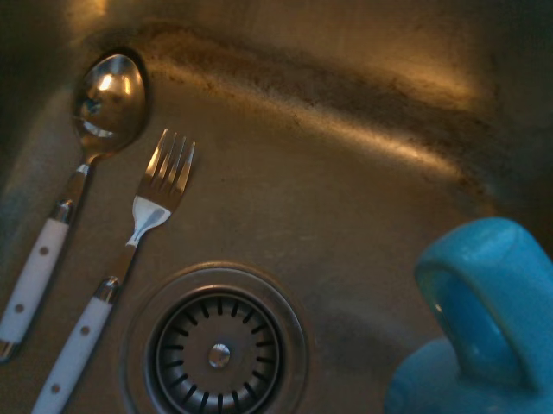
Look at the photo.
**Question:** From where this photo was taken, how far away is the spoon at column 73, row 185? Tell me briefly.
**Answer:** The spoon at column 73, row 185 sits 0.351m from the camera.

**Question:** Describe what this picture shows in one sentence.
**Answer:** A spoon and a fork with white handles lie in a metal sink near a round drain, with a blue mug at the lower right.

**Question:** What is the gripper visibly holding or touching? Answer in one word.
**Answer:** Nothing

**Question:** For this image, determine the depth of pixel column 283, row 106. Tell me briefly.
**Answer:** Pixel column 283, row 106 lies at roughly 0.359m from the camera.

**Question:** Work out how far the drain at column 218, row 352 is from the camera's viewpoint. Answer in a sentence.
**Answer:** The distance from the camera to the drain at column 218, row 352 is 0.340m.

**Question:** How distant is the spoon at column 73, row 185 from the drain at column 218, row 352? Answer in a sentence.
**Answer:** The drain at column 218, row 352 and the spoon at column 73, row 185 sit about 0.148m from each other.

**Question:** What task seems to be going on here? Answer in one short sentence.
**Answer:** It looks like dishes are being cleared or washed, though no action is visible yet.

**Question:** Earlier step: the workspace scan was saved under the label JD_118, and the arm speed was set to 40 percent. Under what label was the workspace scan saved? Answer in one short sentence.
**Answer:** The workspace scan was saved under the label JD_118.

